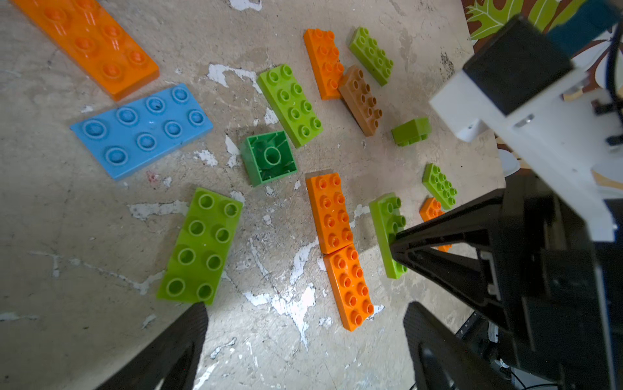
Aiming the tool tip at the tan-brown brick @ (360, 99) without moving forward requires 5.2 centimeters to the right and 6.6 centimeters up.
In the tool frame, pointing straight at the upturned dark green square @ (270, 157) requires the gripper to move up.
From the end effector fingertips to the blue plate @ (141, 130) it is 13.3 centimeters.
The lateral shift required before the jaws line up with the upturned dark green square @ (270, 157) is 2.9 centimeters to the left.
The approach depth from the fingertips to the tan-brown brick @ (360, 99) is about 17.1 centimeters.
